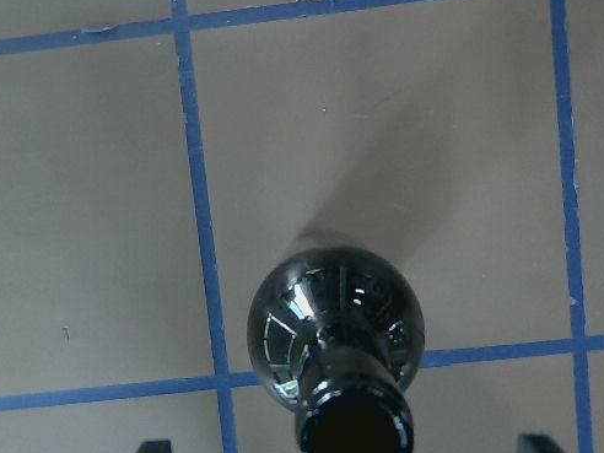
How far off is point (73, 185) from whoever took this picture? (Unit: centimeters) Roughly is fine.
approximately 38 cm
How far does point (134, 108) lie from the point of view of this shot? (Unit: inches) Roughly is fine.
approximately 15 in
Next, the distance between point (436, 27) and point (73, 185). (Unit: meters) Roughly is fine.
approximately 0.26 m
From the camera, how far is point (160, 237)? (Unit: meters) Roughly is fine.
approximately 0.38 m
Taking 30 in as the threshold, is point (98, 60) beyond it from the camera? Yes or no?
no
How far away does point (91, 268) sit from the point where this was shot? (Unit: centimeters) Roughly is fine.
approximately 38 cm
